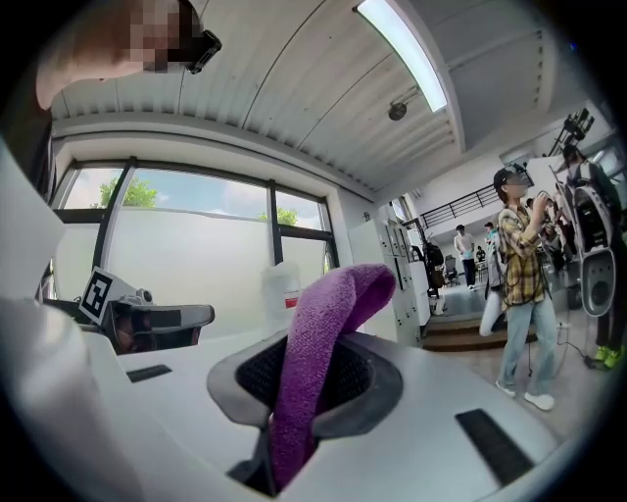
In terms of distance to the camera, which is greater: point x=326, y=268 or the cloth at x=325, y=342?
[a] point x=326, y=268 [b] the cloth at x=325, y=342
[a]
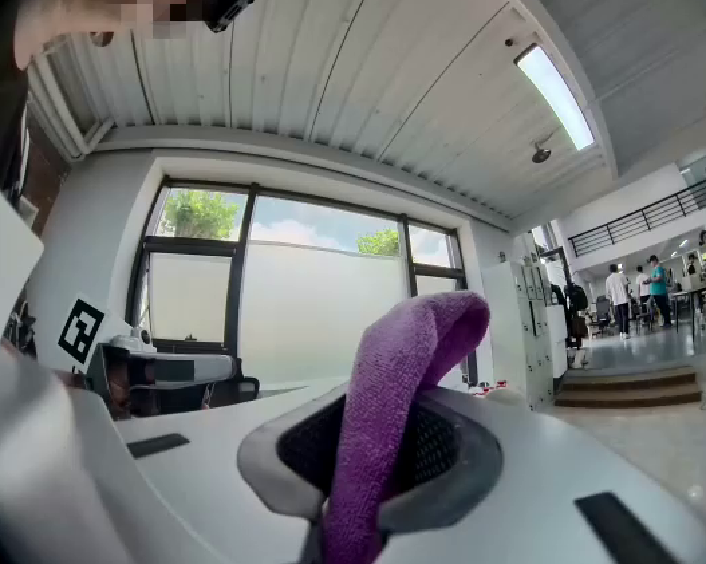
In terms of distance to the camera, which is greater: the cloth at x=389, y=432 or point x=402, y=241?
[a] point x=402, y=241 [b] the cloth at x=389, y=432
[a]
